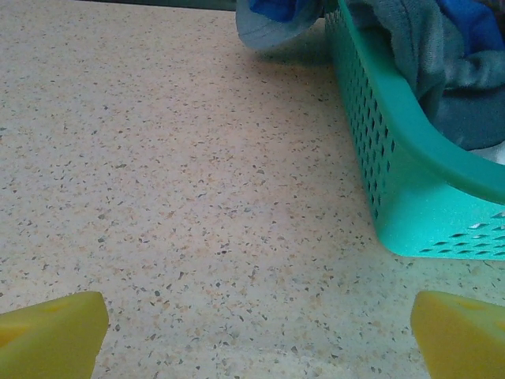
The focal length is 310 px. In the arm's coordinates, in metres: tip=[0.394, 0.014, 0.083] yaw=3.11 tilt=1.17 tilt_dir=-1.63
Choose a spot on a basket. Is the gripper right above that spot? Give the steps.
Basket: pixel (394, 181)
Spot straight below the gripper: (249, 362)
Gap right in the image ~ 0.067 m
Gap up in the image ~ 0.065 m
Image right, in the arm's axes = (cos(yaw), sin(yaw)) = (cos(3.11), sin(3.11)) = (-1.000, 0.032)
Image up, in the arm's axes = (-sin(yaw), cos(yaw)) = (-0.032, -1.000)
Move = gap right * image right + gap up * image up = 0.067 * (-1.000, 0.032) + 0.065 * (-0.032, -1.000) = (-0.069, -0.063) m
New position = tip + move = (0.394, 0.014) + (-0.069, -0.063) = (0.325, -0.049) m
Length of the move = sqrt((-0.069)**2 + (-0.063)**2) = 0.093 m
Lined up (within 0.02 m)? 0.093 >= 0.02, so no
